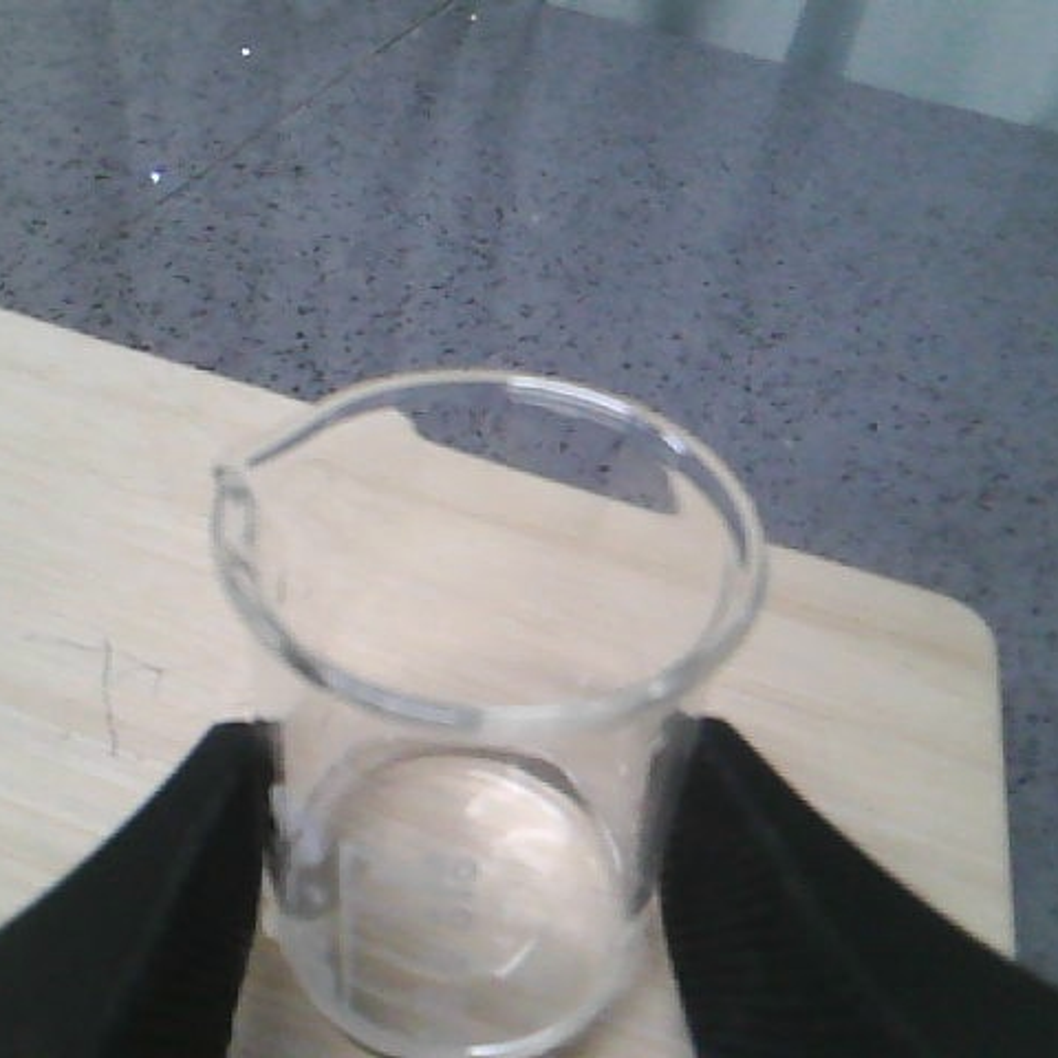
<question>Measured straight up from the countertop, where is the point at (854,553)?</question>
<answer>0.0 centimetres</answer>
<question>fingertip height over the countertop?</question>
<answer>4.2 centimetres</answer>
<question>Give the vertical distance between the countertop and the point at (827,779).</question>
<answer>1.9 centimetres</answer>
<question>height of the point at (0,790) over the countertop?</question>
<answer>1.8 centimetres</answer>
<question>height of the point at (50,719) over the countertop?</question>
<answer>1.8 centimetres</answer>
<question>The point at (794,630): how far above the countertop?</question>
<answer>1.9 centimetres</answer>
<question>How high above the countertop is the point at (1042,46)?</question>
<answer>2.6 centimetres</answer>
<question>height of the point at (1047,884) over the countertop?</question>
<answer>0.0 centimetres</answer>
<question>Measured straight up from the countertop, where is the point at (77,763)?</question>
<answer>1.8 centimetres</answer>
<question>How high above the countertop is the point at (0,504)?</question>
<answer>1.8 centimetres</answer>
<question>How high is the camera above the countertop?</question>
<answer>14.3 centimetres</answer>
